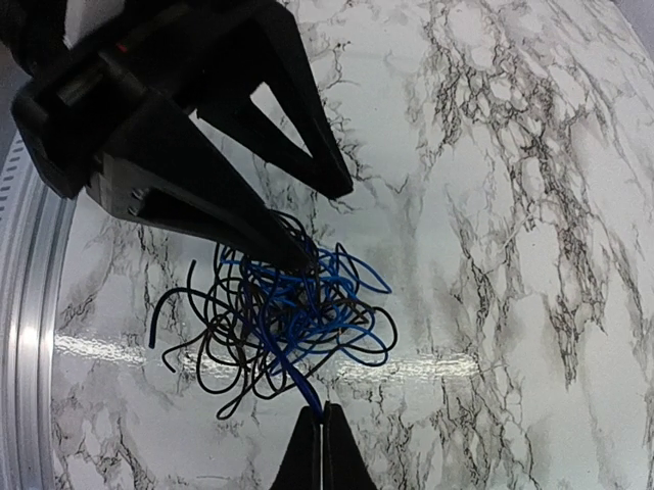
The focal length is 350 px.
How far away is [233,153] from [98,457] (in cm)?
24.7

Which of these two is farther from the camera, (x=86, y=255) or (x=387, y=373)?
(x=86, y=255)

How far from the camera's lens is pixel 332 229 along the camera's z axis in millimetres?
233

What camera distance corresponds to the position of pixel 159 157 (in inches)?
3.23

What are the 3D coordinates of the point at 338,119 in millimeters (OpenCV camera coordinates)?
(16, -94, 260)

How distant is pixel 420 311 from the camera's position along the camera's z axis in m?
0.216

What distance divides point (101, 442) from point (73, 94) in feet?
0.758

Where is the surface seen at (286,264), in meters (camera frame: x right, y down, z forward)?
(-0.011, 0.008, 0.126)

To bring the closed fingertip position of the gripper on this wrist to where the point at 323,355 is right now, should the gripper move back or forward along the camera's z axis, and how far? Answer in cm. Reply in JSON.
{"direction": "forward", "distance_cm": 11.5}

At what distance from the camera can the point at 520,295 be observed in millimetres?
217

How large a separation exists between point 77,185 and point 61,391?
0.636ft

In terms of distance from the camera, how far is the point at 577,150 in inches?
10.02

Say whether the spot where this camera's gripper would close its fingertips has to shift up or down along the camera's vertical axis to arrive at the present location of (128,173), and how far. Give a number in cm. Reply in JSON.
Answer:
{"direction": "up", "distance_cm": 7.1}

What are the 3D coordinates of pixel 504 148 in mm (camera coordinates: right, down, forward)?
(151, -76, 253)

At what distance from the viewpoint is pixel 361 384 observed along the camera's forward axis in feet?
0.665

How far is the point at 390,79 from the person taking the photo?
27.3cm

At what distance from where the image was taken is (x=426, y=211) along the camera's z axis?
0.775 ft

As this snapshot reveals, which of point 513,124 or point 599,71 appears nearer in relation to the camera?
point 513,124

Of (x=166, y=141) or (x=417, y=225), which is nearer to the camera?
(x=166, y=141)

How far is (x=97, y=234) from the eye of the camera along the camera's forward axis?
233mm

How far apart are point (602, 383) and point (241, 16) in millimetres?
320

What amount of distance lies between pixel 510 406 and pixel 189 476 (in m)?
0.216

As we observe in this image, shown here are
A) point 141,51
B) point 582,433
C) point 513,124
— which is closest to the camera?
point 141,51

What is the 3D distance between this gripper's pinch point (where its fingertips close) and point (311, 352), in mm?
115

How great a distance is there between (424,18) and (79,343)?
426mm

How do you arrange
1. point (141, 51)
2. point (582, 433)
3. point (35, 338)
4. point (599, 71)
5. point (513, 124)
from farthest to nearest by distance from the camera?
point (599, 71), point (513, 124), point (35, 338), point (582, 433), point (141, 51)

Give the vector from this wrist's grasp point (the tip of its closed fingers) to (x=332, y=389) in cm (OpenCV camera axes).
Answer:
(0.7, 3.8, 10.8)
